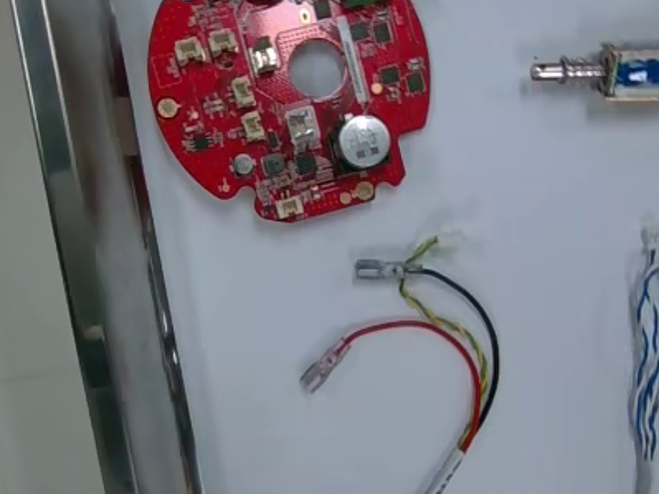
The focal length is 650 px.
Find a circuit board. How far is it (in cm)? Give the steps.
Location: (218, 76)
Endpoints: (154, 106), (423, 37)
Apparent size = sqrt((423 - 154)^2 + (106 - 37)^2) = 278 px
Physical size ≈ 8.9 cm
Depth = focal length * physical size / apparent size = 650 * 8.9 / 278 = 20.8 cm
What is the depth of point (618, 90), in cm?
20.3
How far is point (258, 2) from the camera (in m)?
0.204
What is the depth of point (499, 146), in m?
0.218
